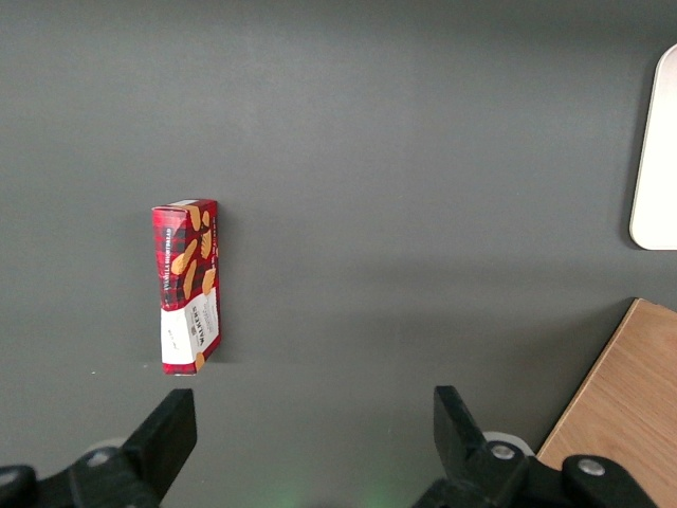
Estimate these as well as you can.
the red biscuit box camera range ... 493 mm.
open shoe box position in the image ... Open shoe box not visible.
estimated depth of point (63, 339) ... 575 mm.
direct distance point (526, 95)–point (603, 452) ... 471 mm.
